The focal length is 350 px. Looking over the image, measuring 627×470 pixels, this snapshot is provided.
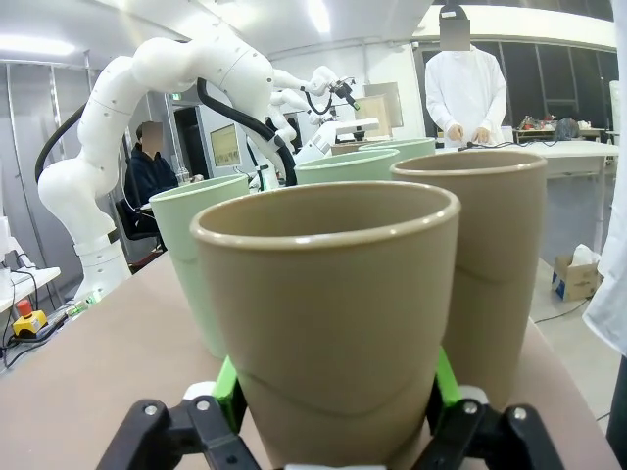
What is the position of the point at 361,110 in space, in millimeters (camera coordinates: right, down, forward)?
(296, -839, 2033)

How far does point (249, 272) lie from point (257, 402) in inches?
1.80

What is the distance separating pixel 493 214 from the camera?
0.140 metres

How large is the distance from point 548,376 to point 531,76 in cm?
711.7

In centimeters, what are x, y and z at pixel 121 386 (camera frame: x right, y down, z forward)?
(-19.0, 13.9, 29.2)

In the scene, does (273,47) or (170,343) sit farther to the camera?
(273,47)

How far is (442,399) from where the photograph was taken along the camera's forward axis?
9.6 centimetres

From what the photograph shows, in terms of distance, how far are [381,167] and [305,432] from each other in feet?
0.834

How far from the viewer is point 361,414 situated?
0.083 m

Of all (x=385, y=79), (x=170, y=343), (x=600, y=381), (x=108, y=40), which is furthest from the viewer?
(x=385, y=79)

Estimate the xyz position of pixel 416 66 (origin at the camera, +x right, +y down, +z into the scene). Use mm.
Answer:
(1970, -3453, 5903)

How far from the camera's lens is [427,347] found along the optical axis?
8.4 centimetres

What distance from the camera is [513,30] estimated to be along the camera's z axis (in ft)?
15.601

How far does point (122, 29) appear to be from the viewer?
123.83 inches

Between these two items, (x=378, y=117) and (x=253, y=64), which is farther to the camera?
(x=378, y=117)

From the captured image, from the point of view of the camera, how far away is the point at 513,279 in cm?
15.4

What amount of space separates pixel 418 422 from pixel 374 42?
700.2 centimetres

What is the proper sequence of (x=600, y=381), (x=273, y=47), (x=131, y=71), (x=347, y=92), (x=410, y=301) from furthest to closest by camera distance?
(x=273, y=47) → (x=347, y=92) → (x=600, y=381) → (x=131, y=71) → (x=410, y=301)

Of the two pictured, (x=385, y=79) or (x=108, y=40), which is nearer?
(x=108, y=40)

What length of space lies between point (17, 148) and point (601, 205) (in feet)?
16.490

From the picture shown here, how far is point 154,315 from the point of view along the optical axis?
43.8 centimetres

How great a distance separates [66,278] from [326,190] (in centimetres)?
442.6

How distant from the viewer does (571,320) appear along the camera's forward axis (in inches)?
59.28
